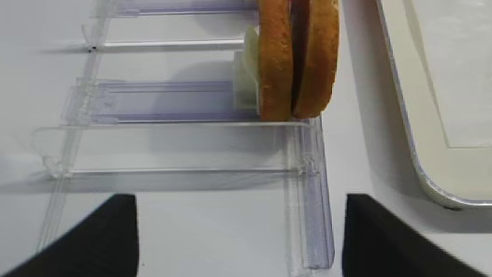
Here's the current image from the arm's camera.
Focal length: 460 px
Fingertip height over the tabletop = 161 mm
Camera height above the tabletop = 277 mm
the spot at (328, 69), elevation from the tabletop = 81 mm
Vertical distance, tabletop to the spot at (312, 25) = 96 mm
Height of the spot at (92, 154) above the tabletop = 0 mm
